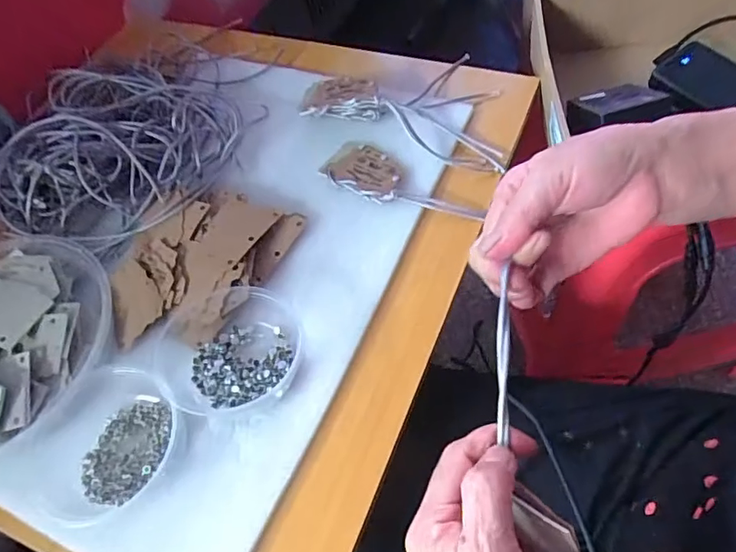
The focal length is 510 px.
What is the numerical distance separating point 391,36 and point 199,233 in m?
0.968

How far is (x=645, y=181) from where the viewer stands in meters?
0.265

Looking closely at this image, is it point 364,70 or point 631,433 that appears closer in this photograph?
point 631,433

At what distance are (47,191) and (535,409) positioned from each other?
525mm

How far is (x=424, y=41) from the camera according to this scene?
1269 millimetres

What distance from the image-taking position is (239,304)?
446mm

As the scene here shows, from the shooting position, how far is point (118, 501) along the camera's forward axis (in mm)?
387

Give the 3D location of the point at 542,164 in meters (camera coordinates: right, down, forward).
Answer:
(0.096, -0.061, 0.272)

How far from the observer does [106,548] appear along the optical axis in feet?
1.207

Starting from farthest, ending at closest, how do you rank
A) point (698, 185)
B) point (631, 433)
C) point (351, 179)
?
point (351, 179), point (631, 433), point (698, 185)

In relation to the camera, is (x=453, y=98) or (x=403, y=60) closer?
(x=453, y=98)

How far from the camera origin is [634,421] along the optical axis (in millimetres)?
400

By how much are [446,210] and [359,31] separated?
95.7 centimetres

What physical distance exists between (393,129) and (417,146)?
0.150 feet

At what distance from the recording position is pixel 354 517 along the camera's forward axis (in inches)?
14.43

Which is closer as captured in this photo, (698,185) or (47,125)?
(698,185)

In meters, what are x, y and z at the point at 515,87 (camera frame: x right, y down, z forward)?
(0.165, -0.209, 0.558)

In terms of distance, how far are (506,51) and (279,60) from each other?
40.46 inches

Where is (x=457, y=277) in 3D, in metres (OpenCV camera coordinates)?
(0.081, 0.001, 0.452)

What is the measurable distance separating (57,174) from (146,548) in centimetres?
35.8

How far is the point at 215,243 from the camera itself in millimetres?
483

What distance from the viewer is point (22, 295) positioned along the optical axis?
18.57 inches

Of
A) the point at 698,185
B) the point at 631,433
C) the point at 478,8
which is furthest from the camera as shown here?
the point at 478,8
